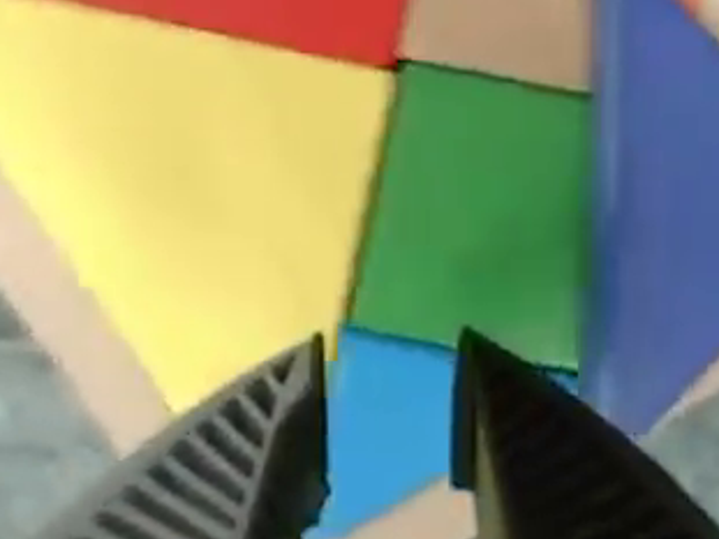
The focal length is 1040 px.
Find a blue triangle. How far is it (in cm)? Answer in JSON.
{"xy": [717, 202], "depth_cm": 12.5}
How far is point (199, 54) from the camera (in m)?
0.12
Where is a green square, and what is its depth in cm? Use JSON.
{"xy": [477, 234], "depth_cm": 12.5}
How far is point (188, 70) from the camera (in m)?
0.12
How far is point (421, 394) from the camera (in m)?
0.13
